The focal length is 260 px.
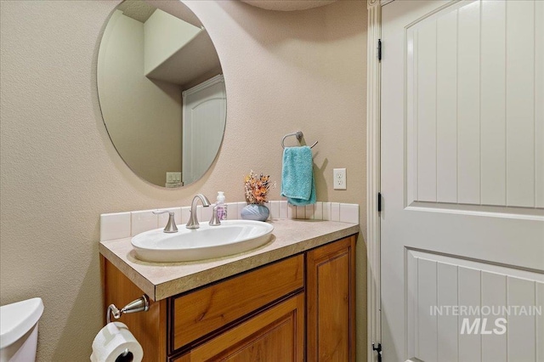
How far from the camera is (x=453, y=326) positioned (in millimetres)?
1146

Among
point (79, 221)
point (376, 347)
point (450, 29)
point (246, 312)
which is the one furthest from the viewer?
point (376, 347)

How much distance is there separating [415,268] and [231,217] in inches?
37.8

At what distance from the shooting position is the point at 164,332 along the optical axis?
632 millimetres

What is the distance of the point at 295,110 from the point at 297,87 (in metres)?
0.15

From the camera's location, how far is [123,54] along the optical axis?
3.57ft

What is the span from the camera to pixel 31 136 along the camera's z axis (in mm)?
881

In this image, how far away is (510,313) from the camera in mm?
1019

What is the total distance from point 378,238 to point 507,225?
0.53m

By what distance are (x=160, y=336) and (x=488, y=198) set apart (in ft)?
4.17

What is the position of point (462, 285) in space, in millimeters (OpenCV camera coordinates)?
(829, 452, 1121)

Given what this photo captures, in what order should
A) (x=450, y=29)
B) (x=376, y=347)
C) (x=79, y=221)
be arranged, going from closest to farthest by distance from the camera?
(x=79, y=221) → (x=450, y=29) → (x=376, y=347)

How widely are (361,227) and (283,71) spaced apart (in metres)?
1.07

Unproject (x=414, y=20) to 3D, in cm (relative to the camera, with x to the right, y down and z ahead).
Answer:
(69, -78, 125)

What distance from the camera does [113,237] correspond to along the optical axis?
103 cm

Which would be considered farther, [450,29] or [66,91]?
[450,29]

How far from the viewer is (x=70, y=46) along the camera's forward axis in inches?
37.6

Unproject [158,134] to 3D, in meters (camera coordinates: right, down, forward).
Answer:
(-0.53, -0.22, 1.21)

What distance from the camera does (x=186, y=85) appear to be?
129 cm

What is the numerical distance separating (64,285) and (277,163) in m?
1.17

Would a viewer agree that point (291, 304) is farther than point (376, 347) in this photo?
No

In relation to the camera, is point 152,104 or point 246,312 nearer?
point 246,312

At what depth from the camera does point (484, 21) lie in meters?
1.06
